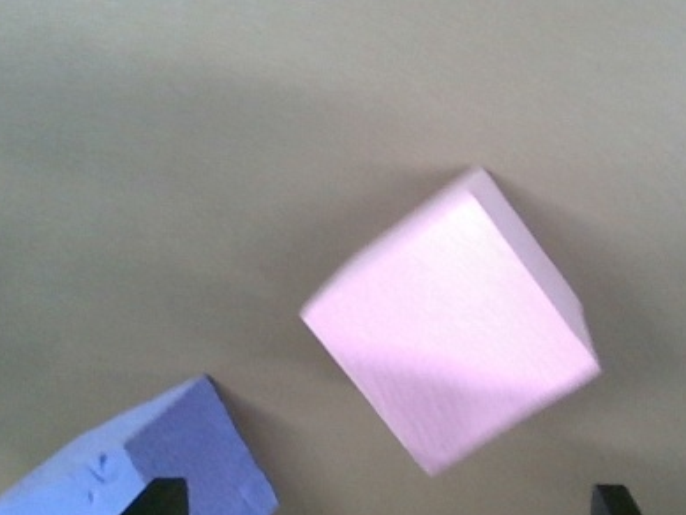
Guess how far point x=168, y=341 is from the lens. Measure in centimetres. About 28 cm.
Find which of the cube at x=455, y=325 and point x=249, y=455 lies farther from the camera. Point x=249, y=455.
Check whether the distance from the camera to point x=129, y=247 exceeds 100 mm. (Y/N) Y.
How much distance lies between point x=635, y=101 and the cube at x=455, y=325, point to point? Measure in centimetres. About 10 cm.
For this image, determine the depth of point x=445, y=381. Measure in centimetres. About 18 cm.
